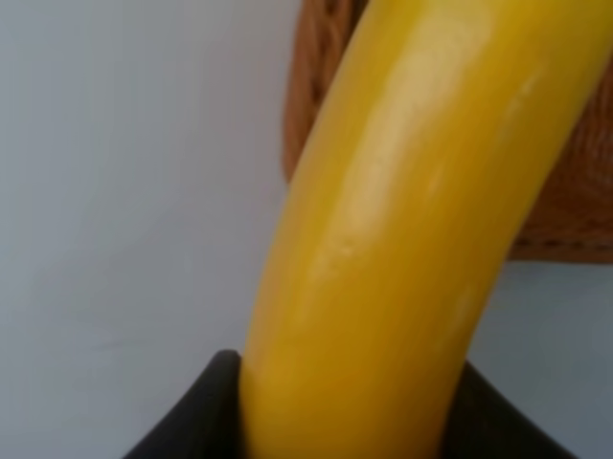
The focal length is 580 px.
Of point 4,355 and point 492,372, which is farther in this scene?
point 492,372

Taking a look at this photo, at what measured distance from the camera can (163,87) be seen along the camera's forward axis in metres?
0.233

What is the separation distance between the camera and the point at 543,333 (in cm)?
28.1

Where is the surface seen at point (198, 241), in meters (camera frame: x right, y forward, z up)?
(-0.048, 0.247, -0.004)

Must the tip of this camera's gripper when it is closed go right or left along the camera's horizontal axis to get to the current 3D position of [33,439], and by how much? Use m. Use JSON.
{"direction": "left", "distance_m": 0.048}

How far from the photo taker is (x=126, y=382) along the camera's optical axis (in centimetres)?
24.5

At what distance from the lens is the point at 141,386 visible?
0.811ft

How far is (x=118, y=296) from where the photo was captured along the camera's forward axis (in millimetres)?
238

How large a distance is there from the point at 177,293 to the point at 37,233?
0.059 meters

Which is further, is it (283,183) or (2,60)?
(283,183)

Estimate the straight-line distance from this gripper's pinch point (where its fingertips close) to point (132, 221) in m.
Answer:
0.140

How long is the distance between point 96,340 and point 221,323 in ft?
0.169

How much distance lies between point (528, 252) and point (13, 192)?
0.640ft

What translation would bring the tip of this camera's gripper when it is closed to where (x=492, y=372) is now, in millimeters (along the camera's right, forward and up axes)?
(82, 152, -36)

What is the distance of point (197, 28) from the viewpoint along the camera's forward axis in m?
0.234

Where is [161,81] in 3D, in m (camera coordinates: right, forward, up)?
(-0.060, 0.232, 0.060)

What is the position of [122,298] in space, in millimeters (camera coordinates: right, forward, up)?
(-78, 239, -27)

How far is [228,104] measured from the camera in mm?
243

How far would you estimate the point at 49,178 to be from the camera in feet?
0.730

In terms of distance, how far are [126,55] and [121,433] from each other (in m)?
0.155

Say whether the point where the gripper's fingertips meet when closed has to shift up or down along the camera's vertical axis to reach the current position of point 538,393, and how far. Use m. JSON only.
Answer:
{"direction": "down", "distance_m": 0.048}

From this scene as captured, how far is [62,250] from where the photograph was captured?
8.98 inches

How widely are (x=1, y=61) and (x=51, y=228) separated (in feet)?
0.206
